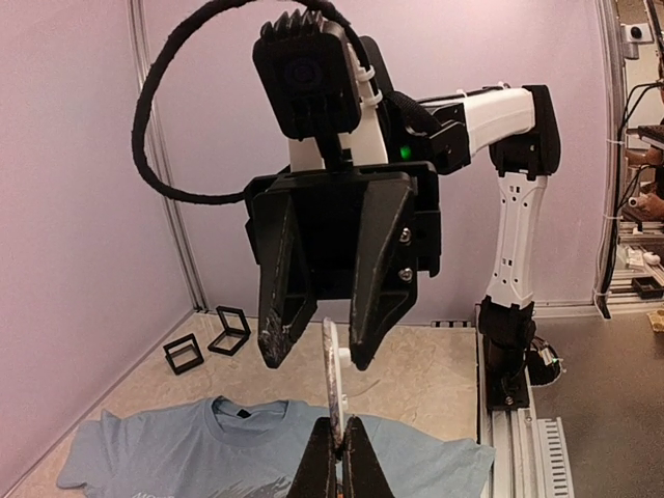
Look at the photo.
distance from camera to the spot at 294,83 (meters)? about 0.132 m
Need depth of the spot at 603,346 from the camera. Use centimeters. about 55.0 cm
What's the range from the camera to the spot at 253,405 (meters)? about 0.590 m
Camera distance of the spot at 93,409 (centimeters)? about 59.6 cm
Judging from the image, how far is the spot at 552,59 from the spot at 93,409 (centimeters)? about 113.0 cm
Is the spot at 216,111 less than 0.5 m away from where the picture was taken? no
